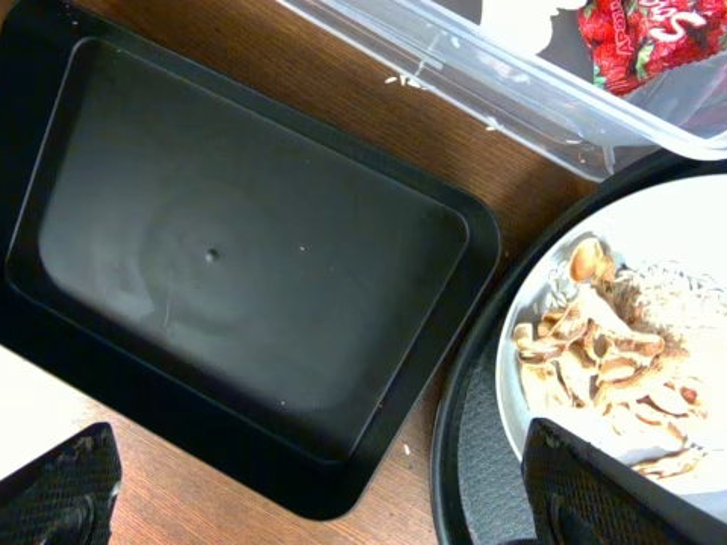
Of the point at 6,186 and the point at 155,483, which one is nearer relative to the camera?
the point at 6,186

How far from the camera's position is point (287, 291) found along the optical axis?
28.0 centimetres

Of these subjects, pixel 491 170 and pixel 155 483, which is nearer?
pixel 491 170

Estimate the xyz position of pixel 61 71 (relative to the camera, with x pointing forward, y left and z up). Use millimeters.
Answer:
(272, 177, 118)

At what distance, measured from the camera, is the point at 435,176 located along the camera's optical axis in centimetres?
23.9

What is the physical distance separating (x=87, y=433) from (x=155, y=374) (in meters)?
0.23

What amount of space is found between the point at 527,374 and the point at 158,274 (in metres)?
0.22

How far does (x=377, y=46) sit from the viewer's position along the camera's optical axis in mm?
255

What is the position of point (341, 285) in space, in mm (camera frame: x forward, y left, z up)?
(276, 13, -7)

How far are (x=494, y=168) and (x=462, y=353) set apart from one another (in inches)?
3.81

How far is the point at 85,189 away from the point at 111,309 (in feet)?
0.25

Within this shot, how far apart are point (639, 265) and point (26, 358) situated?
13.00 inches

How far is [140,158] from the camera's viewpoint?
278 mm

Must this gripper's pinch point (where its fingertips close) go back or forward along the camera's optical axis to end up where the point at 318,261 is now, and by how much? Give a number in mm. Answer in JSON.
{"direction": "forward", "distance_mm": 181}

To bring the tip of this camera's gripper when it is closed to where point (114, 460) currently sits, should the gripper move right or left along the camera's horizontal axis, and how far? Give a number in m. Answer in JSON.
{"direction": "left", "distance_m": 0.040}

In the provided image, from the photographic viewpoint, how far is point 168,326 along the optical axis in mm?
292

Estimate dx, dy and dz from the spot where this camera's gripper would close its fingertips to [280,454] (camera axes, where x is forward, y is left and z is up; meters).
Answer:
(0.195, 0.041, -0.075)

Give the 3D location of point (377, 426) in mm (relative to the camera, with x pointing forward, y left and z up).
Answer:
(283, -8, -88)

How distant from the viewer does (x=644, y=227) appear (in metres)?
0.25

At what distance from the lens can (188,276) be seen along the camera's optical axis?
28.5 centimetres

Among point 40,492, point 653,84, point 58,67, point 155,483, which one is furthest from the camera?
point 155,483

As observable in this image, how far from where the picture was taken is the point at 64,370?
0.873 feet

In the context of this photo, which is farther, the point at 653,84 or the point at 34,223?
the point at 34,223

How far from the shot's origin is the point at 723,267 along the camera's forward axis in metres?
0.25

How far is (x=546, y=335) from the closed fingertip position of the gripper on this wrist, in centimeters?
18.8

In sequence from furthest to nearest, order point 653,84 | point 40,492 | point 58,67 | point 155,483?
point 155,483
point 58,67
point 653,84
point 40,492

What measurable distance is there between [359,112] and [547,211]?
11.1cm
